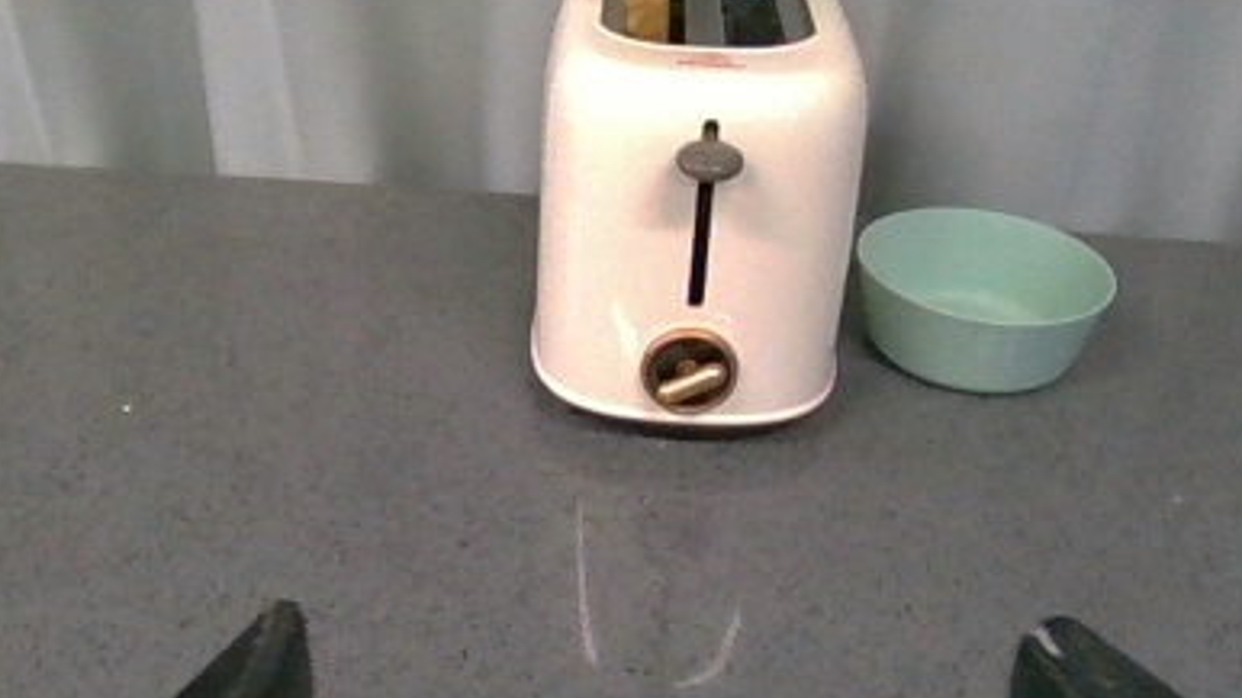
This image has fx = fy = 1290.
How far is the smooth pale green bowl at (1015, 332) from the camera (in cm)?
58.3
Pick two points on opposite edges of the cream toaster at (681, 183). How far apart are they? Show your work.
True span ≈ 12.3 cm
Opposite edges: (541, 174), (853, 194)
Apparent span = √((853 - 541)² + (194 - 174)²) = 313 px
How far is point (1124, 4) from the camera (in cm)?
68.0
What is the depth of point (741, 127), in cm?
47.6
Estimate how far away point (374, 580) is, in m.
0.48
